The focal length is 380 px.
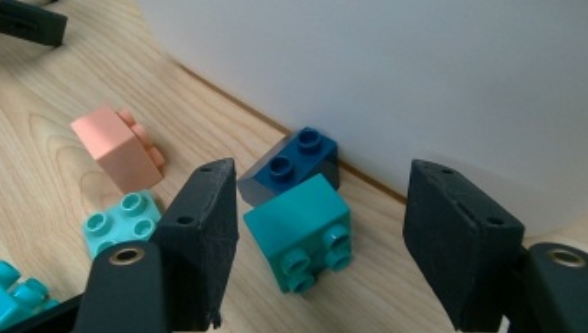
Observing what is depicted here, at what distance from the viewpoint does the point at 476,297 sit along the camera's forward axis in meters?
0.075

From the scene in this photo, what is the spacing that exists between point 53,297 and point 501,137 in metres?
0.174

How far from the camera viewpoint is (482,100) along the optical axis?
0.303ft

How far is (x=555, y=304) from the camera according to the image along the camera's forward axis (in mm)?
58

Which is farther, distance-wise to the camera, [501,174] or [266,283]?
[266,283]

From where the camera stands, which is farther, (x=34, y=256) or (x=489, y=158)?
(x=34, y=256)

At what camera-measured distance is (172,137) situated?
8.02 inches

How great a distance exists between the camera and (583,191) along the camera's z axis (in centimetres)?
10.5

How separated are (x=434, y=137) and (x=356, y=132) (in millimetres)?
33

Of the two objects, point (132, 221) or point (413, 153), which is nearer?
point (413, 153)

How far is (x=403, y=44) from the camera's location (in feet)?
0.319

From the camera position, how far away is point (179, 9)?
17.5cm

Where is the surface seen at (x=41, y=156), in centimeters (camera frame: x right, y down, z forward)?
(-14.0, -0.5, 20.8)

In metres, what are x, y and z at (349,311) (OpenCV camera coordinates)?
(0.020, 0.052, 0.135)

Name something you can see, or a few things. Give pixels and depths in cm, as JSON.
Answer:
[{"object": "white bin", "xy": [462, 63], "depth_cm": 8.9}]

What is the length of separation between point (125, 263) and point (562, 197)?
114 millimetres

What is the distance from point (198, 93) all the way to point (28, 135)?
4.06 inches

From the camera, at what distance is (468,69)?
0.292 ft
